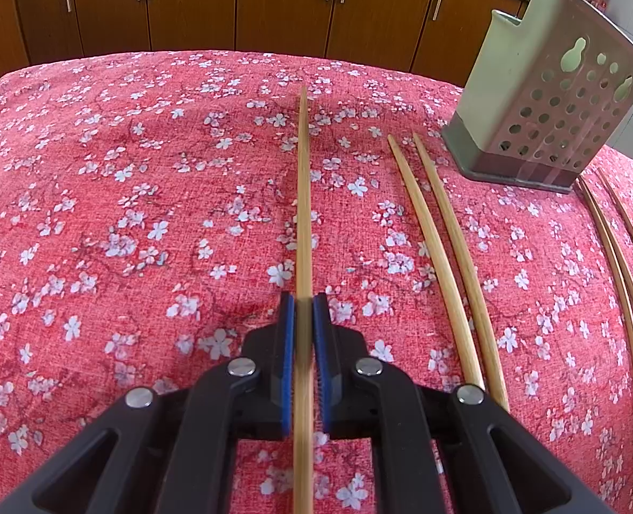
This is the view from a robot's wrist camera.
The surface at (310, 28) has a depth from the camera of 105.8 cm.
The Euclidean distance from the bamboo chopstick at (303, 196) to the grey perforated utensil holder at (554, 94) measures 16.4 cm.
The grey perforated utensil holder at (554, 94) appears at a camera distance of 14.0 cm.
The distance between the camera and the bamboo chopstick at (303, 196) comes out to 15.8 cm.
The distance between the lens and the red floral cloth at (88, 223) is 13.2 cm.
Weighing the surface at (526, 196) against the surface at (83, 207) for camera distance, the nearer is the surface at (83, 207).
The depth at the surface at (390, 248) is 15.4 cm.
